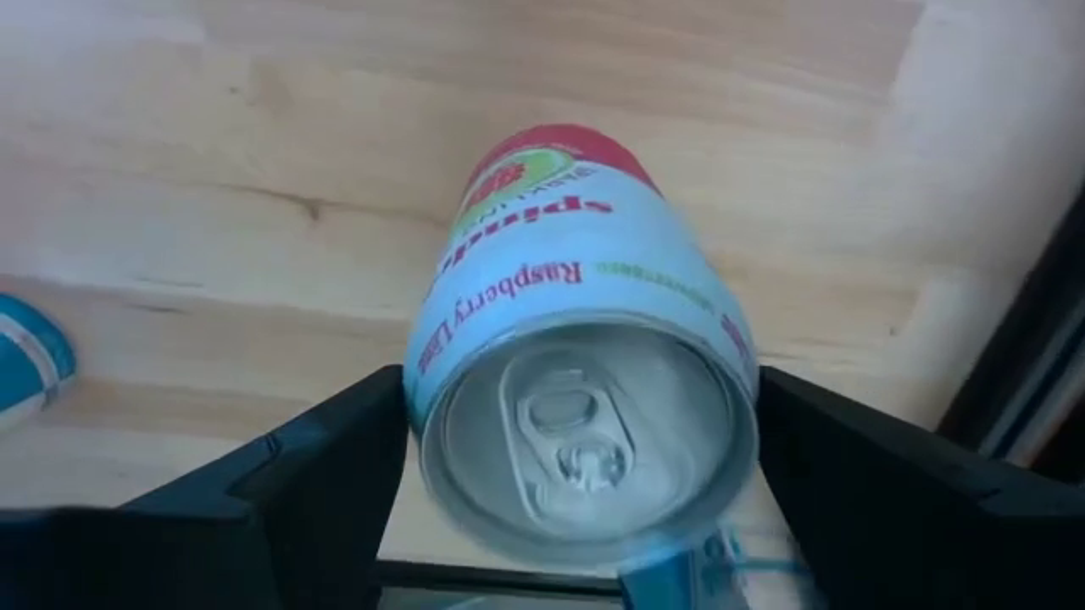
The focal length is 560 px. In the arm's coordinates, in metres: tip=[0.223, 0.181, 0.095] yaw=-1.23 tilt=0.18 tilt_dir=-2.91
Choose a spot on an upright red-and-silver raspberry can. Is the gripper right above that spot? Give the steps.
Upright red-and-silver raspberry can: pixel (580, 399)
Going straight down, the gripper lands at: (592, 397)
Offset right in the picture ≈ -0.004 m
Offset up in the picture ≈ 0.011 m
Picture right, in the arm's axes = (cos(yaw), sin(yaw)) = (cos(-1.23), sin(-1.23)) = (0.334, -0.942)
Picture up, in the arm's axes = (-sin(yaw), cos(yaw)) = (0.942, 0.334)
Move = offset right × picture right + offset up × picture up = -0.004 × (0.334, -0.942) + 0.011 × (0.942, 0.334) = (0.009, 0.007) m
New position = tip + move = (0.223, 0.181) + (0.009, 0.007) = (0.232, 0.188) m
Distance to move = √(0.009² + 0.007²) = 0.011 m
Lined up (within 0.02 m)? 0.011 < 0.02, so yes
